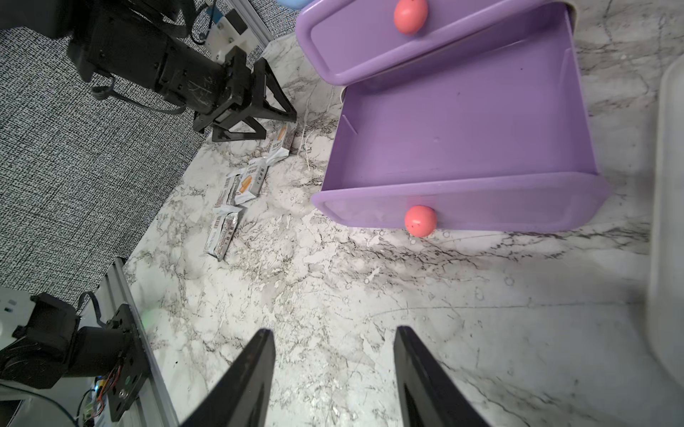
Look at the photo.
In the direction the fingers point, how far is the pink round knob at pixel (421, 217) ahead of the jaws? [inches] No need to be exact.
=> ~4in.
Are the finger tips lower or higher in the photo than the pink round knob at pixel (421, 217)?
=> Lower.
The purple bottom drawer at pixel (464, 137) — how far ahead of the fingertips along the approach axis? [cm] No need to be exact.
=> ~17cm.
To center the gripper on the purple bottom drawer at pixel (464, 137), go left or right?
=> Right.
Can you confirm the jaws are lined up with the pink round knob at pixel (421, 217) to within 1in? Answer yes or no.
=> No.
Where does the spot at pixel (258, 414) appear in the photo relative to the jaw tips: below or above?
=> Below.
